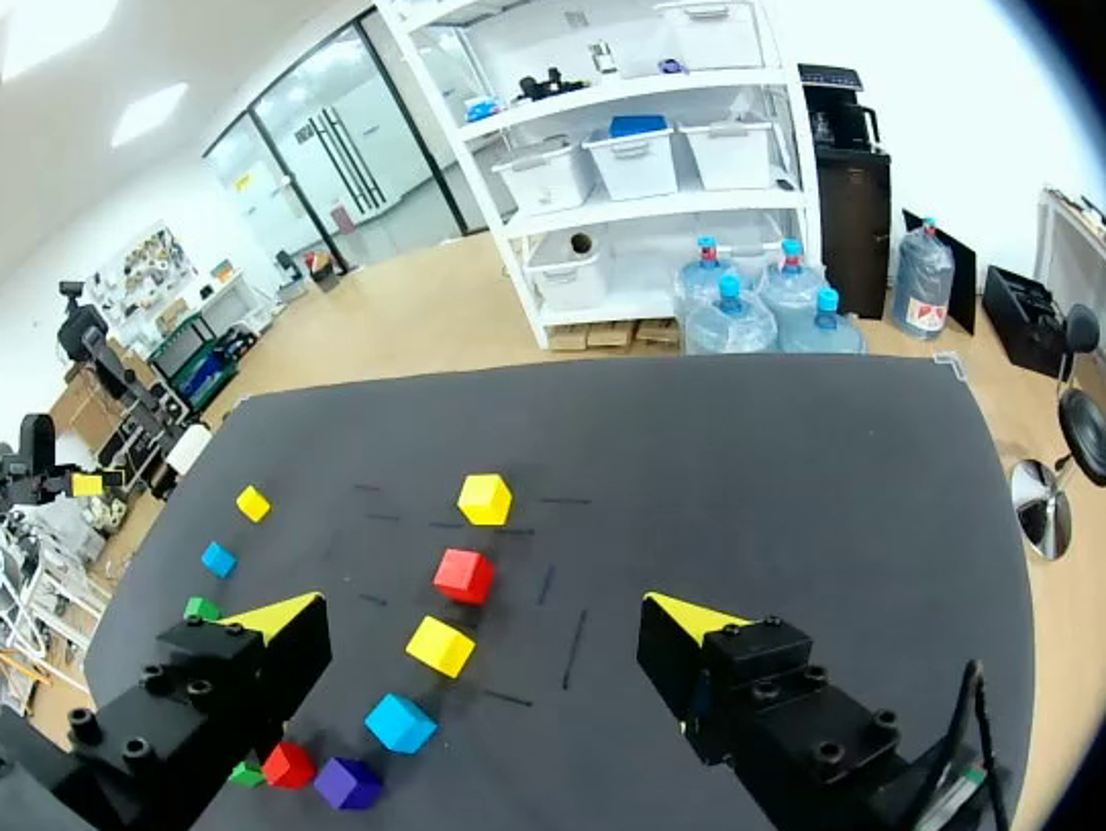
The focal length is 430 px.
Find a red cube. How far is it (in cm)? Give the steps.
Pixel: (466, 574)
Opposite edges: (439, 565), (488, 585)
Apparent size = √((488 − 439)² + (585 − 565)²) = 53 px
Real size ≈ 3.9 cm
Depth = focal length × real size ÷ apparent size = 430 × 3.9 ÷ 53 = 31.6 cm
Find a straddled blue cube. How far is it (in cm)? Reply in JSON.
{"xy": [396, 719], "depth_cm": 23.5}
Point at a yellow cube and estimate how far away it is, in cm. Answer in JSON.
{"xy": [437, 646], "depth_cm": 26.6}
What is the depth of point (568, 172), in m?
1.218
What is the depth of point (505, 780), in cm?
21.1
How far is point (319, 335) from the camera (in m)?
3.244
